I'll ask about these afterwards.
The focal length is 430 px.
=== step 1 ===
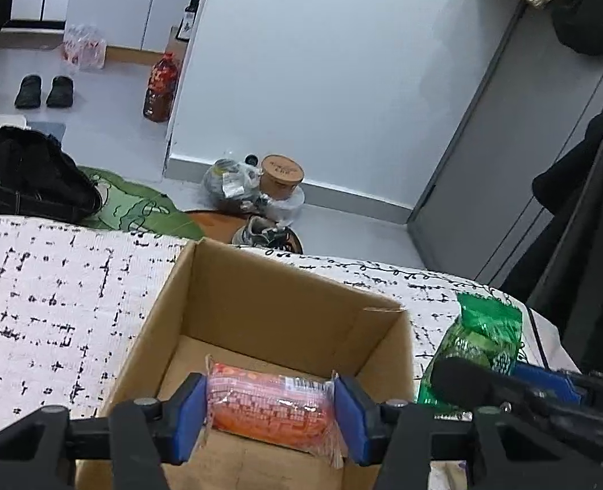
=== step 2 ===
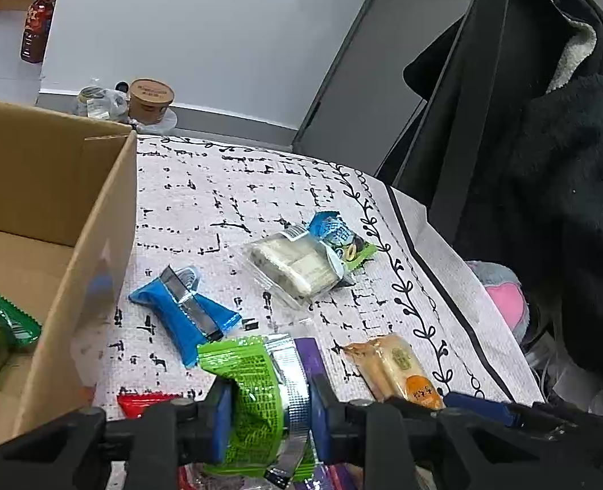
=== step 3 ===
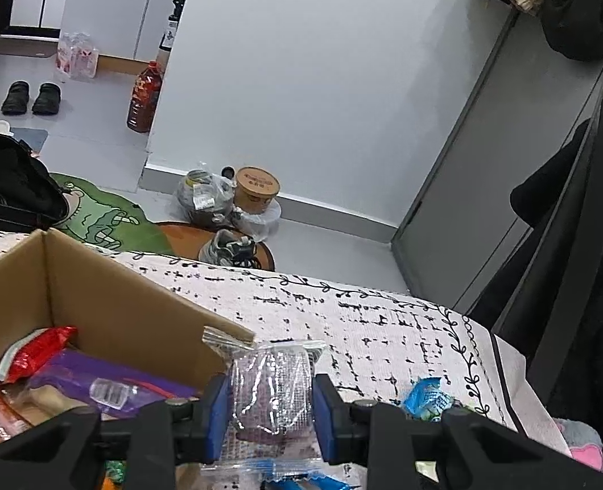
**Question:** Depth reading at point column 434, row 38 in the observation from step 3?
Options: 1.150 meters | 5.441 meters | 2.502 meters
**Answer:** 1.150 meters

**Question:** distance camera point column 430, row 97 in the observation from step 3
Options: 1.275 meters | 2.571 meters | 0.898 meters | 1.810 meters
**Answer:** 1.275 meters

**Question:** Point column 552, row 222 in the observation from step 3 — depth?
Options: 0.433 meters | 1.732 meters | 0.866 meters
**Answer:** 0.433 meters

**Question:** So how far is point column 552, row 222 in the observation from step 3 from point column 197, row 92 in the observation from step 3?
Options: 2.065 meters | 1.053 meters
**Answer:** 1.053 meters

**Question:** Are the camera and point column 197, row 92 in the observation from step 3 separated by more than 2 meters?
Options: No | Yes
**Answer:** No

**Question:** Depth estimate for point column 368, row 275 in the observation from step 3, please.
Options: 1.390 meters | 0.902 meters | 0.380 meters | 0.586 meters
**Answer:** 1.390 meters

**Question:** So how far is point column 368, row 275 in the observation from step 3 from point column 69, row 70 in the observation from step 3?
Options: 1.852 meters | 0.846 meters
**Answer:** 1.852 meters

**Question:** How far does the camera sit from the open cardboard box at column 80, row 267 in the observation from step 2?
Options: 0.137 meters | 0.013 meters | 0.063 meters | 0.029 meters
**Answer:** 0.137 meters

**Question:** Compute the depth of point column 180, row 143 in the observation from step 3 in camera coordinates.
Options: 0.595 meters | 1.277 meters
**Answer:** 1.277 meters

